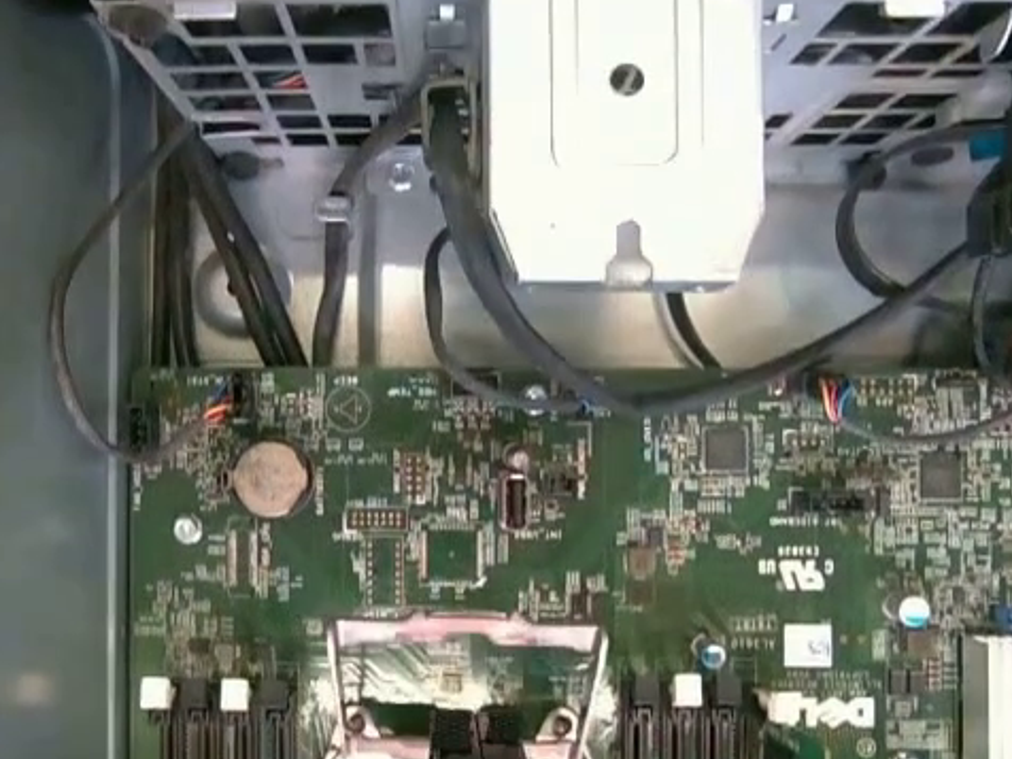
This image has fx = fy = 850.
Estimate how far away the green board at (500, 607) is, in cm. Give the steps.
Actual span ≈ 22.7 cm
Opposite edges: (130, 566), (960, 658)
Apparent span = √((960 − 130)² + (658 − 566)²) = 835 px
Distance = focal length × actual span ÷ apparent span = 850 × 22.7 ÷ 835 = 23.1 cm
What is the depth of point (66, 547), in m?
0.199
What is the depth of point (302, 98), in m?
0.203
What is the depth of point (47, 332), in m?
0.190
